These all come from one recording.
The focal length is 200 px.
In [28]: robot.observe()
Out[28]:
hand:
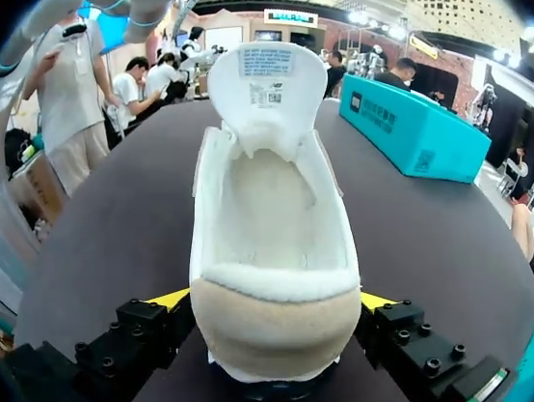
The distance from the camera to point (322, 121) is 50 centimetres.
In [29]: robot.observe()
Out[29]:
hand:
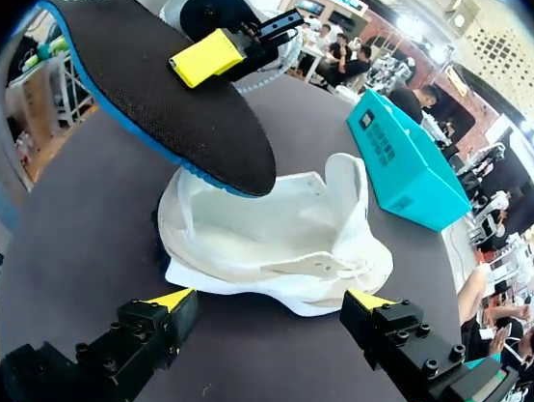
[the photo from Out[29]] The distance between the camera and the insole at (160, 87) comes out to 7 centimetres.
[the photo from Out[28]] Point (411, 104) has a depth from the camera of 26 centimetres.
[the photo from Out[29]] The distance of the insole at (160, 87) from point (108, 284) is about 20 centimetres.
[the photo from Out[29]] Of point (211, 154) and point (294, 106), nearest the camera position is point (211, 154).
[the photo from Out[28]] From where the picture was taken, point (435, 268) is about 17 centimetres away.
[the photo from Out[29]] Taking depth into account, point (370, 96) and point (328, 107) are 16 centimetres apart.
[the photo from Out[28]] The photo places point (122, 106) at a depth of 118 centimetres.
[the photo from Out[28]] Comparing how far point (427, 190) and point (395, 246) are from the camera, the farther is point (427, 190).
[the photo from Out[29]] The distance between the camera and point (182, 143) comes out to 7 centimetres.
